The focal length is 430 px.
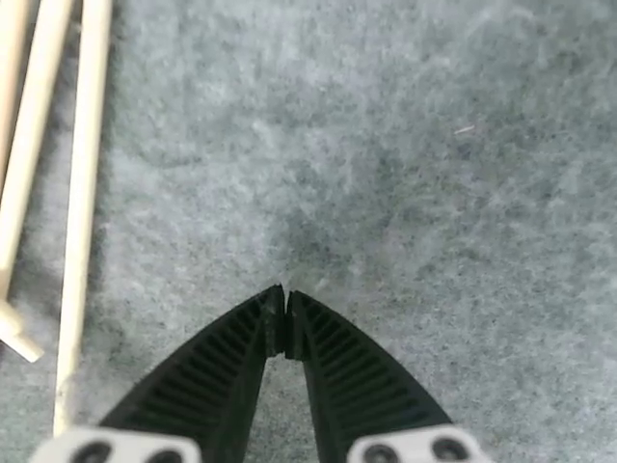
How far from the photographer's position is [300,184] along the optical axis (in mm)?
119

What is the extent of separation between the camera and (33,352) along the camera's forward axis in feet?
0.40

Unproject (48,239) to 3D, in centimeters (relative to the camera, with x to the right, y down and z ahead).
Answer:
(-7.6, 0.2, 12.3)

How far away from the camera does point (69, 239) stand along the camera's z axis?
11.8cm

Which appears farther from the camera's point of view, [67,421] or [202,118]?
[67,421]

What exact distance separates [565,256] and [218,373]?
0.334 feet

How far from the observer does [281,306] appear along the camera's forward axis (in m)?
0.12

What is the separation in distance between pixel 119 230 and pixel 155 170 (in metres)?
0.02

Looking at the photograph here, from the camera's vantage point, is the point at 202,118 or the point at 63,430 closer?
the point at 202,118

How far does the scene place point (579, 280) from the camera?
130mm

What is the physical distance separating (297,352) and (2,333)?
0.08 meters

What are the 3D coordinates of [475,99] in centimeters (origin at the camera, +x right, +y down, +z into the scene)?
(4.0, -3.4, 11.2)

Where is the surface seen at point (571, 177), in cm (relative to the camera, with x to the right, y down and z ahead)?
(6.9, -1.5, 11.9)

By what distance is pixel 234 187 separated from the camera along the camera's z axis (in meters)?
0.12

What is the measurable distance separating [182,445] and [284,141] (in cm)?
7.4

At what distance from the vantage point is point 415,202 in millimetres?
120

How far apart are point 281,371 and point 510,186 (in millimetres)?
88

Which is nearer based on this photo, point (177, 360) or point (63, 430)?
point (177, 360)

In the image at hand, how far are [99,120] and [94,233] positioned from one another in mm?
32

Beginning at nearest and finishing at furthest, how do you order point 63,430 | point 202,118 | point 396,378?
point 396,378, point 202,118, point 63,430

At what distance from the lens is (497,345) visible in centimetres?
13.8

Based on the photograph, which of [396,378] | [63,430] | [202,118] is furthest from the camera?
[63,430]

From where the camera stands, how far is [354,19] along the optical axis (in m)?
0.11
